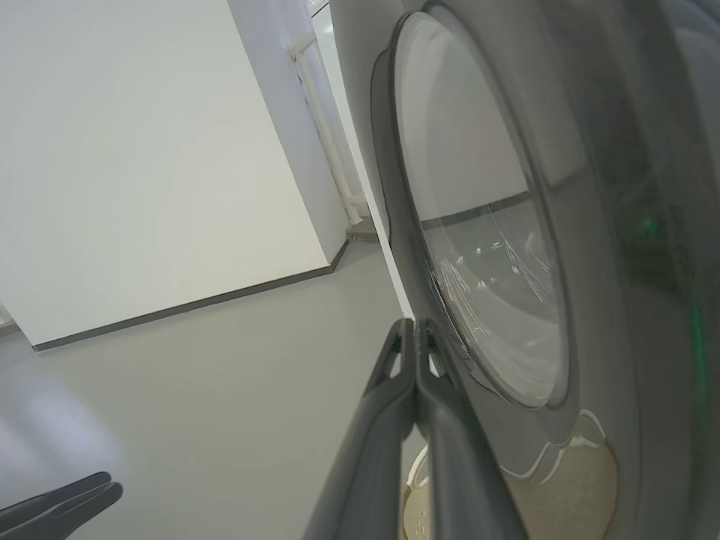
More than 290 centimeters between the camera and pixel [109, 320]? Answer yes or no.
No.
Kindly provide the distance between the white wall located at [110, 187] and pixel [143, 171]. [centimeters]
~17.4 centimeters
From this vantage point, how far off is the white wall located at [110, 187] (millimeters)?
I'd say 1572 millimeters.
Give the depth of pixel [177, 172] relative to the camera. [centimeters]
Depth: 150.5 centimeters.
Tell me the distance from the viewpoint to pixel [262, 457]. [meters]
Roughly 0.770 meters from the viewpoint.
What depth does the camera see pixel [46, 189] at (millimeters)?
The depth is 1599 millimeters.
